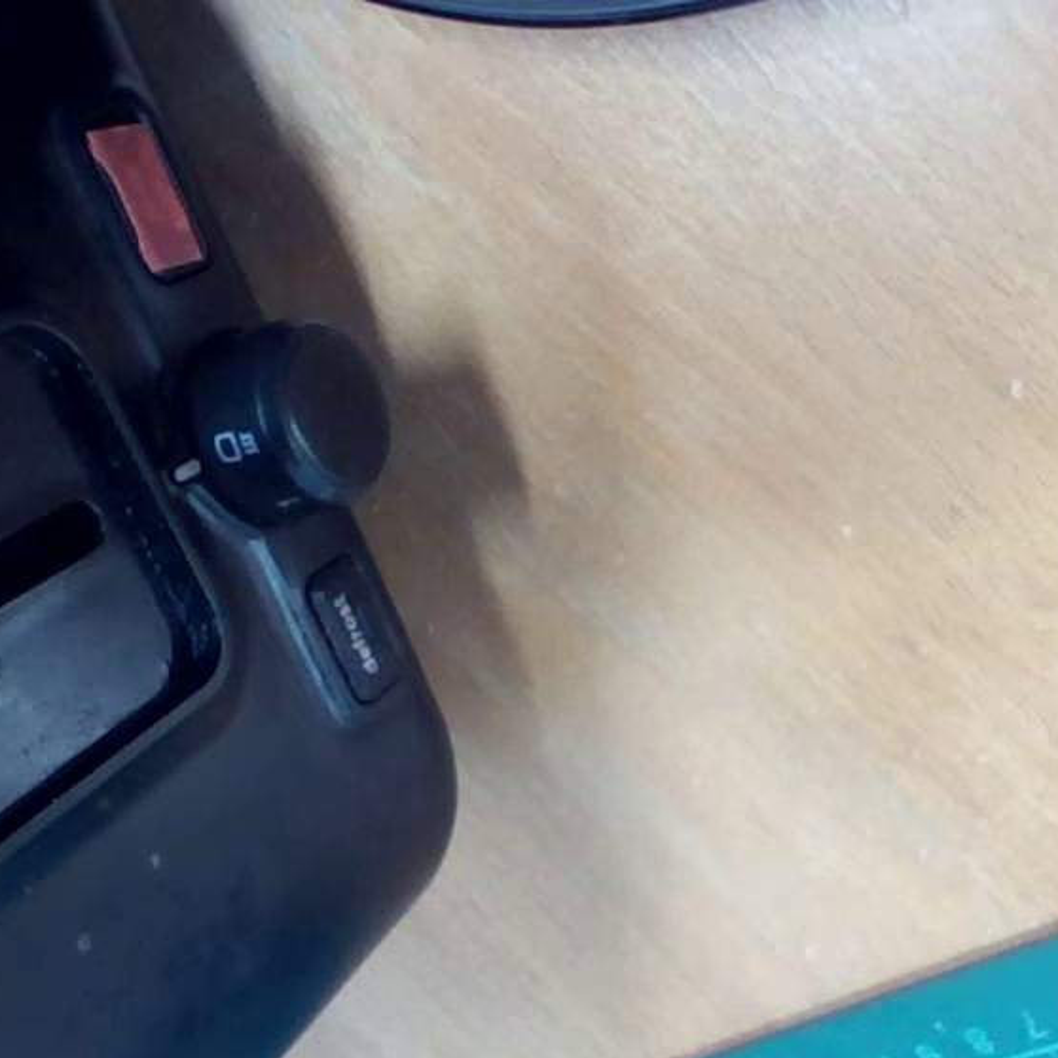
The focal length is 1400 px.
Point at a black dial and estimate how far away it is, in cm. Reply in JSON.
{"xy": [283, 382], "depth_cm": 25.4}
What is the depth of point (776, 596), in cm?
31.2
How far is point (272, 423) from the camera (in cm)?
25.4
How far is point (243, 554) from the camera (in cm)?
26.8
